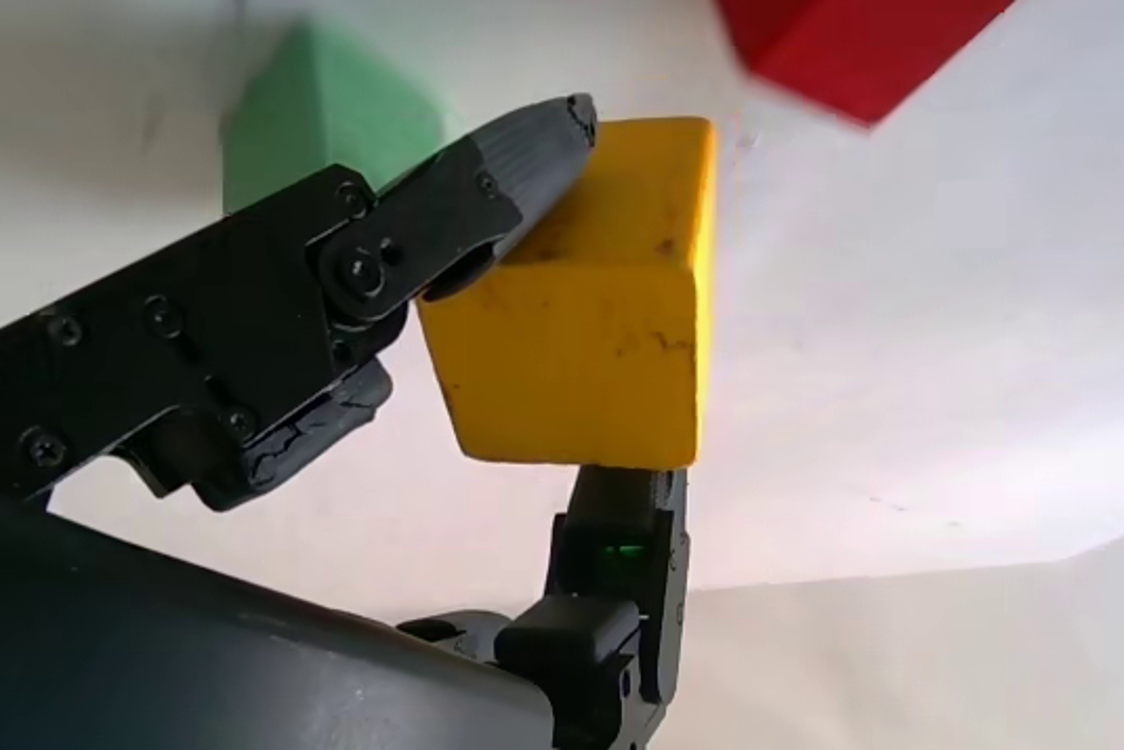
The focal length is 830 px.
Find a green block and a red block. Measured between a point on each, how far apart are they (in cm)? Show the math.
Green block: pixel (328, 103), depth: about 19.8 cm
Red block: pixel (851, 43), depth: about 17.5 cm
Difference across the image: about 11.6 cm
Depth difference = 19.8 - 17.5 = 2.3 cm
Total distance = sqrt(difference across the image^2 + depth difference^2) = sqrt(11.6^2 + 2.3^2) = 11.8 cm
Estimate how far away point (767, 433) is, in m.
0.468
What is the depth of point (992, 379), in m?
0.444
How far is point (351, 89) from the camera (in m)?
0.207
